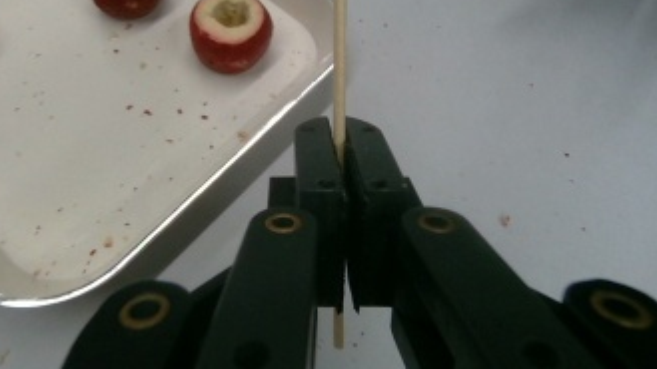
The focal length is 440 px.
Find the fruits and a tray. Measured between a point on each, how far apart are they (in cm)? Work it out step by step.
Fruits: at (230, 30), depth ≈ 15.4 cm
Tray: at (66, 160), depth ≈ 14.5 cm
Difference across the image ≈ 7.0 cm
Depth difference = 15.4 - 14.5 = 0.9 cm
Distance = √(difference across the image² + depth difference²) = √(7.0² + 0.9²) = 7.1 cm
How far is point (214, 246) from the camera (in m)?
0.14
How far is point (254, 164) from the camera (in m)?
0.15
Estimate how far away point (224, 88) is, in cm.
16.5
